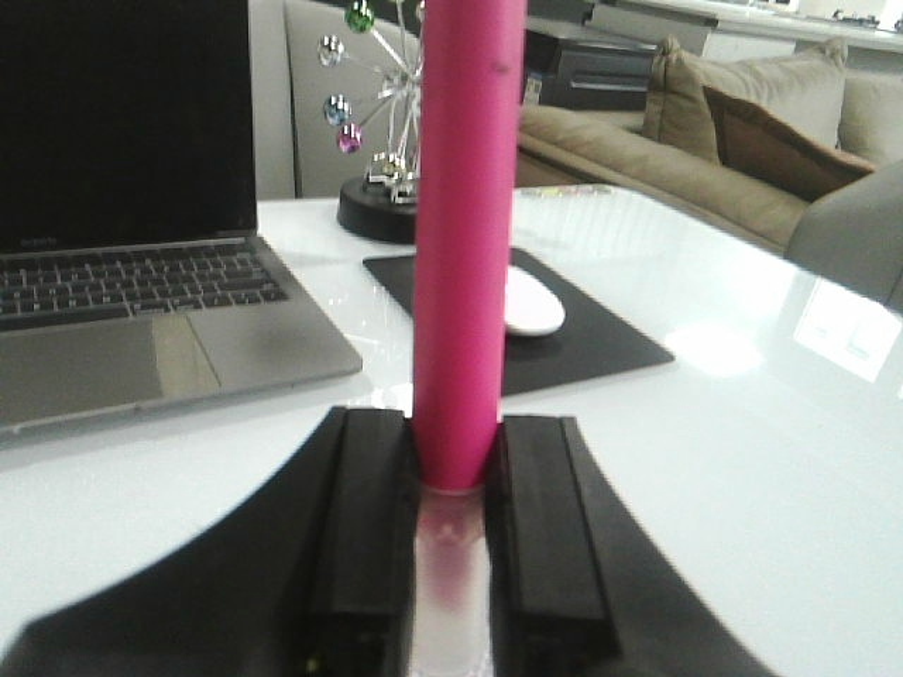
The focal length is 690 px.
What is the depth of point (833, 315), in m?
0.62
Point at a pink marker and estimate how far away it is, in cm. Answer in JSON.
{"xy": [471, 35], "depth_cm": 8.8}
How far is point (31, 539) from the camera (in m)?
0.28
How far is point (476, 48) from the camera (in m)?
0.09
